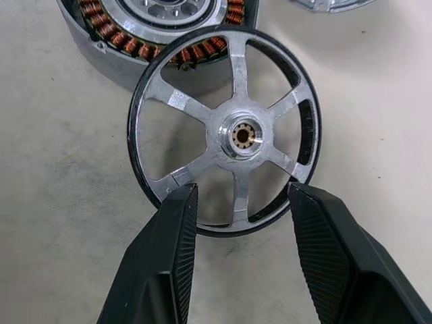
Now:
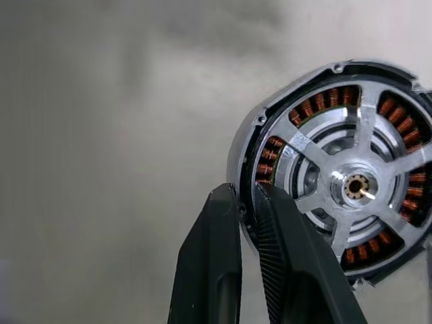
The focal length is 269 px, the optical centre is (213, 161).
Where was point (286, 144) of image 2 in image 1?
moved
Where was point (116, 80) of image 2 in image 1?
out of view
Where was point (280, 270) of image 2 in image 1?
on the gripper
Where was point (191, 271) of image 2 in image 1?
on the gripper
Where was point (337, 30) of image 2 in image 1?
out of view
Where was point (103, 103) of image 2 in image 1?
out of view
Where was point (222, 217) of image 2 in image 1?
on the gripper
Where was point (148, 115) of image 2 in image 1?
out of view
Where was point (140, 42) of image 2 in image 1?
out of view
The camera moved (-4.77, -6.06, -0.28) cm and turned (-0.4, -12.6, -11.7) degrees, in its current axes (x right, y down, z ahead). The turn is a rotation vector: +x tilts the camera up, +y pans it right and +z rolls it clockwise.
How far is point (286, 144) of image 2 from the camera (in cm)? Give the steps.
In image 1: it moved, so can't triangulate
Depth by eye ≈ 10.2 cm
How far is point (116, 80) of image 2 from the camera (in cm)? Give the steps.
In image 1: out of view, so can't triangulate
Depth by eye ≈ 14.5 cm
